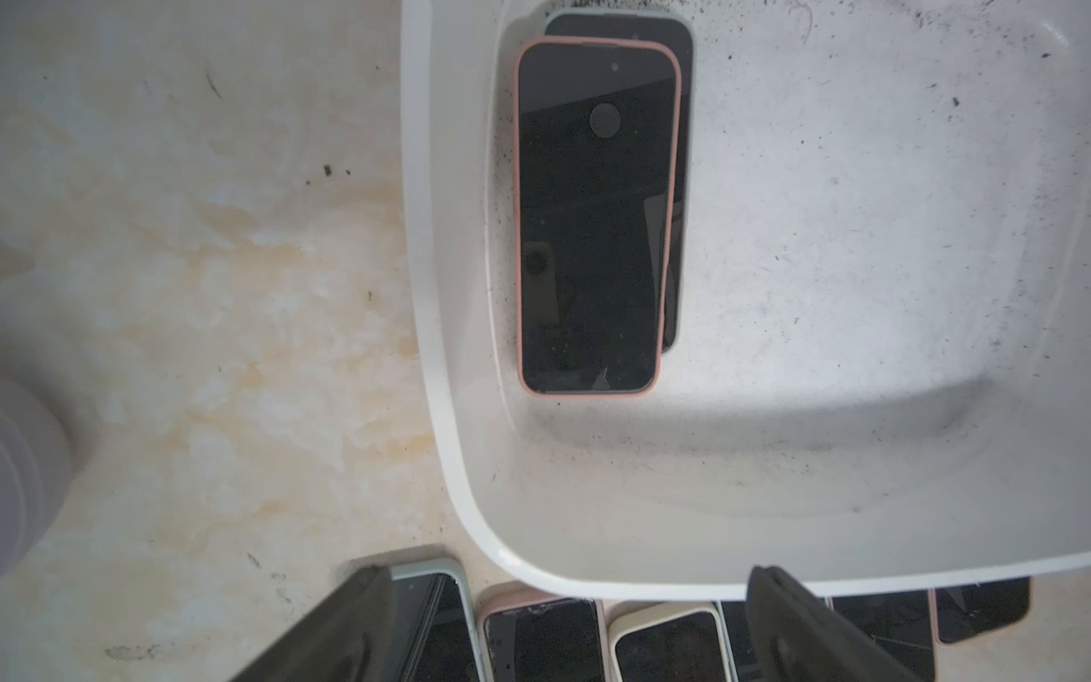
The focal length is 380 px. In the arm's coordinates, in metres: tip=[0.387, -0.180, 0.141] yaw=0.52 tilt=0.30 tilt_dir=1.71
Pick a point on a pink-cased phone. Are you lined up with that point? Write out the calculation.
Pink-cased phone: pixel (547, 38)
Going straight down, the gripper lands at: (531, 410)
Error right in the image ≈ 0.009 m
Error up in the image ≈ 0.162 m
Image right, in the arm's axes = (cos(yaw), sin(yaw)) = (cos(0.52), sin(0.52)) = (0.868, 0.497)
Image up, in the arm's axes = (-sin(yaw), cos(yaw)) = (-0.497, 0.868)
Move = error right × image right + error up × image up = 0.009 × (0.868, 0.497) + 0.162 × (-0.497, 0.868) = (-0.073, 0.145) m
Goal = tip + move = (0.387, -0.180) + (-0.073, 0.145) = (0.314, -0.035) m
Distance to move = √((-0.073)² + 0.145²) = 0.162 m
Lined up (within 0.02 m)? 0.162 ≥ 0.02, so no
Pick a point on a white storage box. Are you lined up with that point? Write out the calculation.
White storage box: pixel (858, 434)
Going straight down, the gripper lands at: (531, 410)
Error right in the image ≈ 0.197 m
Error up in the image ≈ -0.020 m
Image right, in the arm's axes = (cos(yaw), sin(yaw)) = (cos(0.52), sin(0.52)) = (0.868, 0.497)
Image up, in the arm's axes = (-sin(yaw), cos(yaw)) = (-0.497, 0.868)
Move = error right × image right + error up × image up = 0.197 × (0.868, 0.497) + (-0.020) × (-0.497, 0.868) = (0.181, 0.081) m
Goal = tip + move = (0.387, -0.180) + (0.181, 0.081) = (0.568, -0.099) m
Distance to move = √(0.181² + 0.081²) = 0.198 m
Lined up (within 0.02 m)? 0.198 ≥ 0.02, so no
